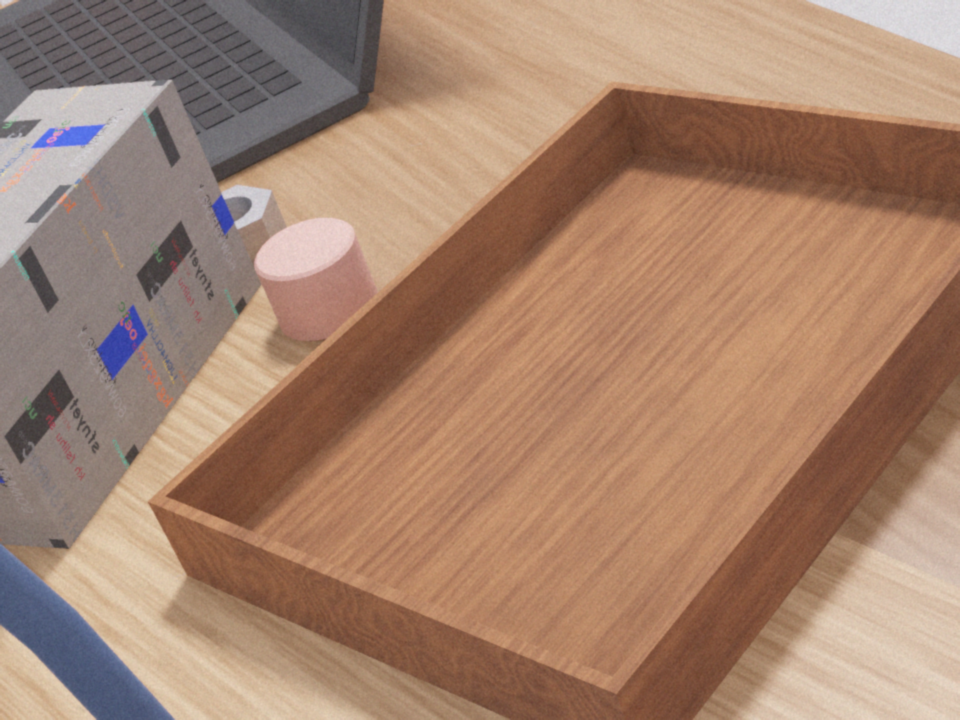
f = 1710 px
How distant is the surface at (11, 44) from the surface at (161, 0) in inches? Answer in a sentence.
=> A string stretched from the surface at (161, 0) to the surface at (11, 44) would measure 3.7 inches.
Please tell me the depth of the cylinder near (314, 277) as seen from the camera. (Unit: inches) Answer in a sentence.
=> The cylinder near (314, 277) has a depth from the camera of 26.3 inches.
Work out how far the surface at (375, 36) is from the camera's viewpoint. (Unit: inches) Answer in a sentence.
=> The depth of the surface at (375, 36) is 32.4 inches.
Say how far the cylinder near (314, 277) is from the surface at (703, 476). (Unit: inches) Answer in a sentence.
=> In the real scene, the cylinder near (314, 277) and the surface at (703, 476) are separated by 7.6 inches, point to point.
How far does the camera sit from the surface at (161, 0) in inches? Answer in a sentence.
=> The surface at (161, 0) sits 39.4 inches from the camera.
